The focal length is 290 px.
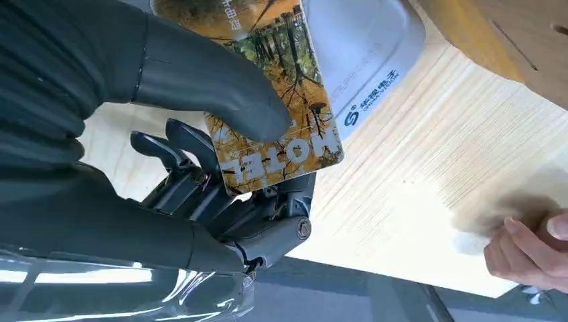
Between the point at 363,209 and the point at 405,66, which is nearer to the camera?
the point at 405,66

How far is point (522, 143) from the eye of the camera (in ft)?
0.813

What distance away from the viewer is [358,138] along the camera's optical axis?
0.200 m

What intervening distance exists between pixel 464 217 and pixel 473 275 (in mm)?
158

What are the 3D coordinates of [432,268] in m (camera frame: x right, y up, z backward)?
(0.188, -0.134, -0.365)

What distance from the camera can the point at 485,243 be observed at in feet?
1.167

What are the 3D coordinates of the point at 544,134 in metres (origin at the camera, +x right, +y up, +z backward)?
(0.224, 0.025, -0.247)

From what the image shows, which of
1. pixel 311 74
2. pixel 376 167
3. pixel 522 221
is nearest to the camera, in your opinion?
pixel 311 74

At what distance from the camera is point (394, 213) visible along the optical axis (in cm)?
27.1

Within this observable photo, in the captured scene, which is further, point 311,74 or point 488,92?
point 488,92

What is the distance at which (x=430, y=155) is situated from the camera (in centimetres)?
23.1

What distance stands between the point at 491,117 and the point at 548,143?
8.6cm

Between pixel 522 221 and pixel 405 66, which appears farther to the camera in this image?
pixel 522 221

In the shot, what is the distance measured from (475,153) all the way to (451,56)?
104 mm

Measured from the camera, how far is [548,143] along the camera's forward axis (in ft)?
0.842

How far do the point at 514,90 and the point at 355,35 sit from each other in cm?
14.4

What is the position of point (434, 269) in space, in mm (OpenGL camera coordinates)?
(192, -136, -368)

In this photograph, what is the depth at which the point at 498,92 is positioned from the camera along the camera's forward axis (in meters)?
0.205

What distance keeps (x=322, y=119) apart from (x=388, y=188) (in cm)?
14.9

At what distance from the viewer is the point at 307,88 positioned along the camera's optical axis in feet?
0.387

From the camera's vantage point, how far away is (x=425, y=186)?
25.6cm

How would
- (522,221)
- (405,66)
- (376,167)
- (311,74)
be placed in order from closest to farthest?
(311,74) < (405,66) < (376,167) < (522,221)

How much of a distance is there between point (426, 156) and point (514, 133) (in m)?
0.080
